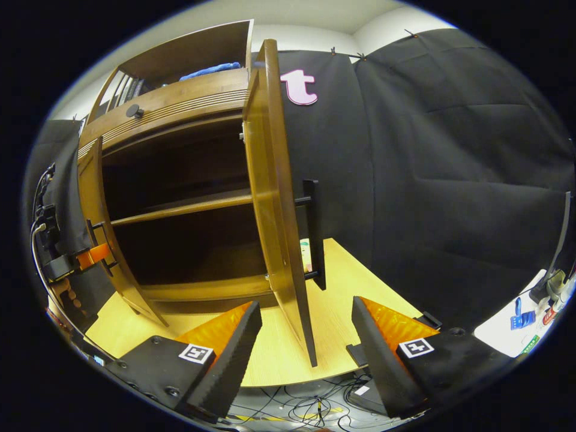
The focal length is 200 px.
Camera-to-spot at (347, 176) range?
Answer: about 1029 millimetres
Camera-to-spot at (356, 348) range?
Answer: about 336 millimetres
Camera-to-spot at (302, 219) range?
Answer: about 1105 millimetres
